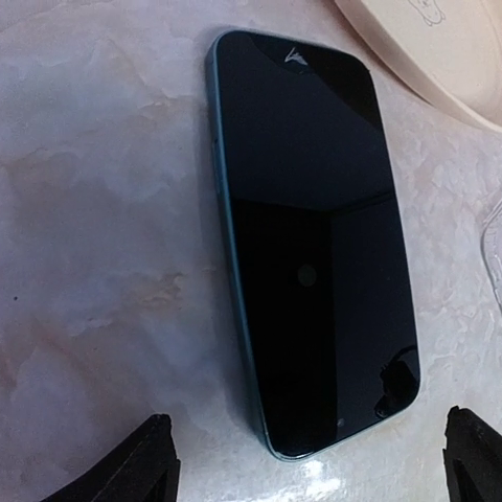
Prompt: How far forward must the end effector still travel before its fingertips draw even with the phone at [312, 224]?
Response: 4.9cm

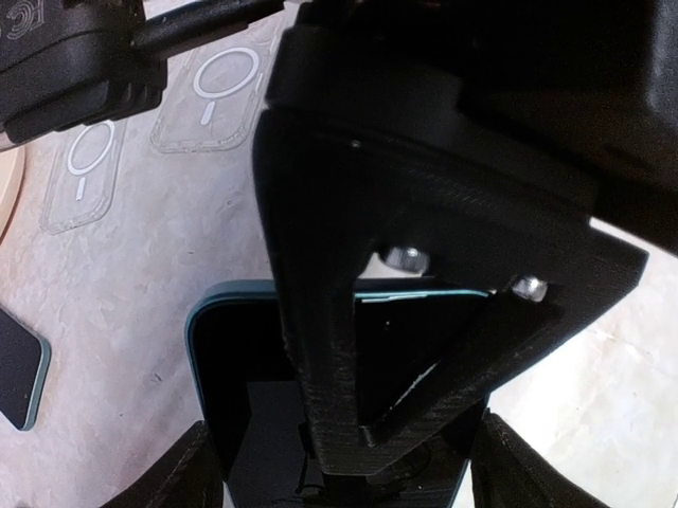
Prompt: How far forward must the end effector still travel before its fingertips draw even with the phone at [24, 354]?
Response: 7.8cm

